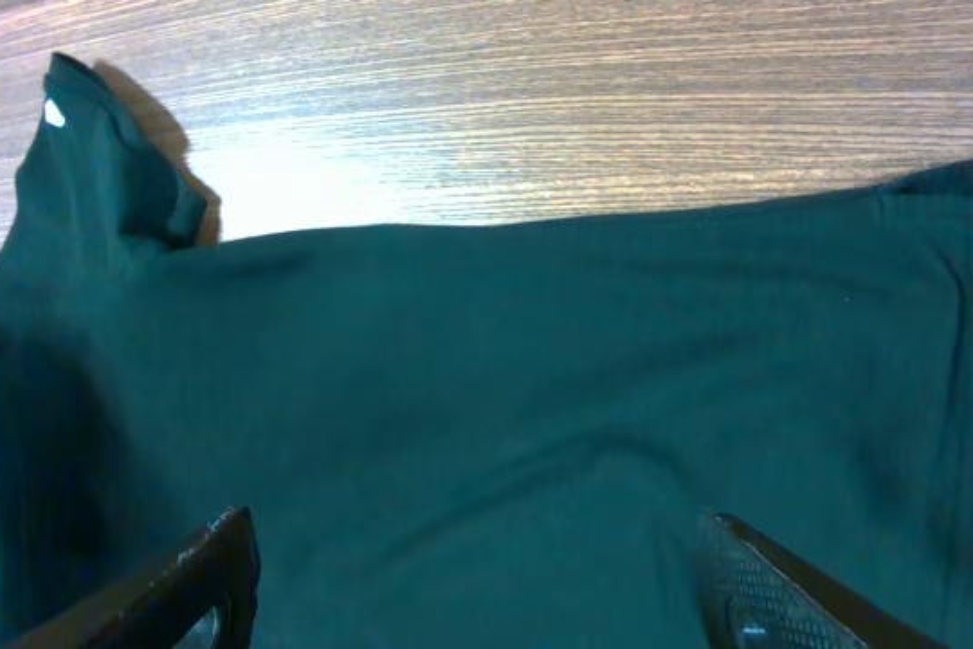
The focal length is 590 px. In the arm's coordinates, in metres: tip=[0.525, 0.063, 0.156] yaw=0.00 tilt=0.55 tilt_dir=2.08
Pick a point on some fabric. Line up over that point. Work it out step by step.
Fabric: pixel (476, 399)
Going straight down, the gripper lands at: (598, 420)
Error right in the picture ~ -0.055 m
Error up in the picture ~ 0.007 m
Picture right, in the arm's axes = (cos(yaw), sin(yaw)) = (cos(0.00), sin(0.00)) = (1.000, 0.000)
Picture up, in the arm's axes = (-sin(yaw), cos(yaw)) = (0.000, 1.000)
Move = error right * picture right + error up * picture up = -0.055 * (1.000, 0.000) + 0.007 * (0.000, 1.000) = (-0.055, 0.007) m
Goal = tip + move = (0.525, 0.063) + (-0.055, 0.007) = (0.470, 0.070) m
Distance to move = sqrt((-0.055)**2 + 0.007**2) = 0.055 m
Lined up to begin with (within 0.02 m)? 0.055 >= 0.02, so no
